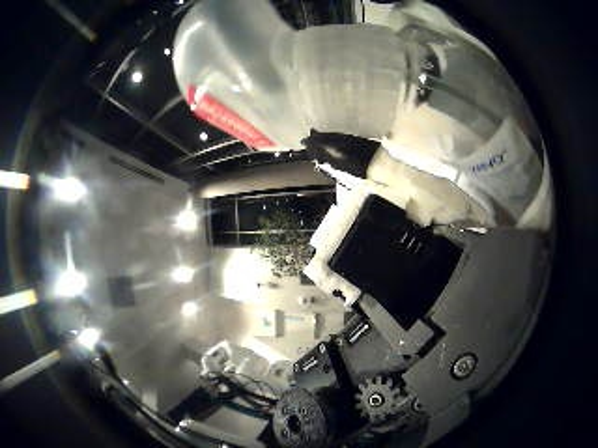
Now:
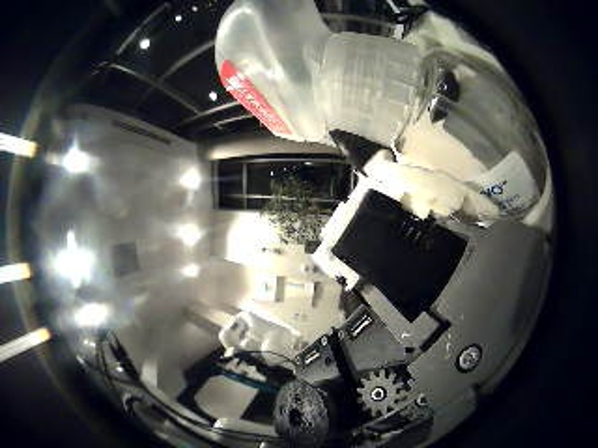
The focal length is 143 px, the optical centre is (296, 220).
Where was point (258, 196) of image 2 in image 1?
[251, 232]
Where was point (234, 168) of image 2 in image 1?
[226, 206]
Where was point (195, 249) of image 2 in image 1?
[191, 285]
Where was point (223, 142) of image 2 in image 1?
[214, 182]
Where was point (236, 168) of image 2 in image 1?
[228, 206]
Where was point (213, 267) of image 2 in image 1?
[211, 304]
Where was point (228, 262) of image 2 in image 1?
[225, 299]
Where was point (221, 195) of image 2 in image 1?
[214, 231]
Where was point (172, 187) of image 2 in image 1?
[167, 223]
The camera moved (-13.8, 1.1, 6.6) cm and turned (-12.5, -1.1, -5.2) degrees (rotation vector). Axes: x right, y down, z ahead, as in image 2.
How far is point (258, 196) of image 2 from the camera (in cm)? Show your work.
In image 1: (251, 232)
Lens distortion: small
With the camera's turn undone = (251, 232) rotated by (12.5, 1.1, 5.2) degrees = (254, 197)
Disparity in x = 254 − 258 = -4 px, too small to triangulate
Depth ≈ 407.0 cm
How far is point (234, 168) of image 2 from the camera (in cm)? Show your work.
In image 1: (226, 206)
Lens distortion: small
With the camera's turn undone = (226, 206) rotated by (12.5, 1.1, 5.2) degrees = (229, 167)
Disparity in x = 229 − 234 = -5 px, too small to triangulate
Depth ≈ 413.6 cm
